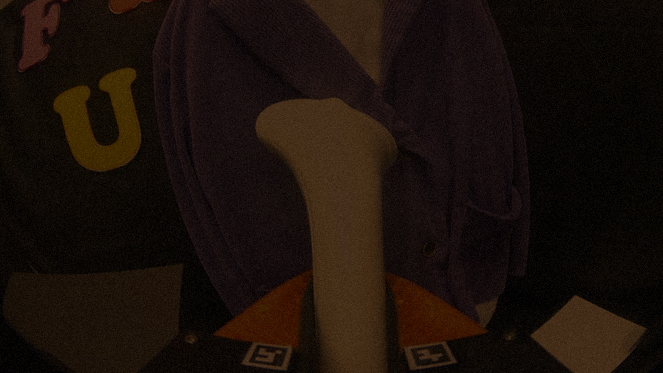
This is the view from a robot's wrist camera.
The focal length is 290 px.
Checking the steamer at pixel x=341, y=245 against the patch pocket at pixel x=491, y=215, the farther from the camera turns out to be the patch pocket.
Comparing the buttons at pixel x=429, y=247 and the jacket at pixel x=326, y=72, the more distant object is the buttons.
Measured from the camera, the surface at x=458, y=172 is 26.0 cm away.
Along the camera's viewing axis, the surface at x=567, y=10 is 35.6 cm out.
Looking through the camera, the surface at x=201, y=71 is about 19.3 cm away.
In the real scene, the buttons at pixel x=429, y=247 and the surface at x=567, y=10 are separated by 68.0 cm, point to point.
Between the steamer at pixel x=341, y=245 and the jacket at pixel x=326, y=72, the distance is 14.8 cm.
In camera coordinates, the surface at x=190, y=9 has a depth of 17.8 cm.
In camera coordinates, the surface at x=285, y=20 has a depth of 18.2 cm.
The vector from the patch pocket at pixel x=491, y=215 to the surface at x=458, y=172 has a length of 6.8 cm.
